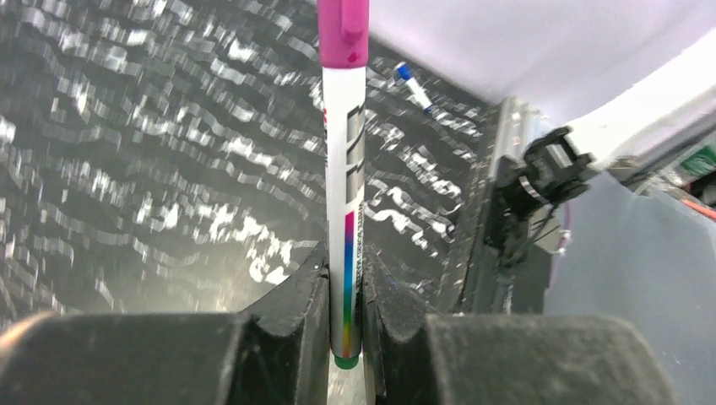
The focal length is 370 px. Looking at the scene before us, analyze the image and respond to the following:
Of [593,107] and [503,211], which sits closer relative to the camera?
[503,211]

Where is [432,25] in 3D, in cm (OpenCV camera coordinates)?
(15.9, -35.2, 70.8)

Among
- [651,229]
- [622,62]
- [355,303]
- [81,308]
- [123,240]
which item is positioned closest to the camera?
[355,303]

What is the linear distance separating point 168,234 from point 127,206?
0.054m

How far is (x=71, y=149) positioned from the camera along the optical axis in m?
0.392

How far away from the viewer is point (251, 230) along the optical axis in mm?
415

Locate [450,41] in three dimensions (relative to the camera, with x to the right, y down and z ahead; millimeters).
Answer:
(196, -325, 718)

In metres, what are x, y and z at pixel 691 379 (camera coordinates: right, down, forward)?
(0.500, 0.254, 0.531)

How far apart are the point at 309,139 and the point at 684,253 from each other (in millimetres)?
741

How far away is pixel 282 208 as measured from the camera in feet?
1.453

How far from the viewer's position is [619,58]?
2.105 feet

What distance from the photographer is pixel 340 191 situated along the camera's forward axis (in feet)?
0.294

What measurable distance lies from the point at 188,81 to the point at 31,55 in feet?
0.575

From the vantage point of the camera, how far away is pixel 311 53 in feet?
2.033

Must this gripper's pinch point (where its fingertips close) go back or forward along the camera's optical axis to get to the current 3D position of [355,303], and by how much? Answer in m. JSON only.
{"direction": "back", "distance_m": 0.040}

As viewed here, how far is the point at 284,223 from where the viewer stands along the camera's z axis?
1.423ft

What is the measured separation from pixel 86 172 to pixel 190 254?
0.472 feet

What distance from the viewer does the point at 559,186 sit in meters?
0.484

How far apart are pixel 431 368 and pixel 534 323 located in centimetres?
1.1

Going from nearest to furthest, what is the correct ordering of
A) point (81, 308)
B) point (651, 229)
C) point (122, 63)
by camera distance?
1. point (81, 308)
2. point (122, 63)
3. point (651, 229)

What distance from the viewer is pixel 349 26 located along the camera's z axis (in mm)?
69

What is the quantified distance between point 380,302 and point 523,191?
51.8 cm

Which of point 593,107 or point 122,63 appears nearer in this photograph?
point 122,63

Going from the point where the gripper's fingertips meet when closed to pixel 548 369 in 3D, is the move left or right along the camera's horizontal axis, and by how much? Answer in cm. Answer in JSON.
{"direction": "right", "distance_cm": 1.9}

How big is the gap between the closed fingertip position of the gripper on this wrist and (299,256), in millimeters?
279

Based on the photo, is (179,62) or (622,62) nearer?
(179,62)

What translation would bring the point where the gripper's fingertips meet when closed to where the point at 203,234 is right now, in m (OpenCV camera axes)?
(-0.158, 0.014, 0.244)
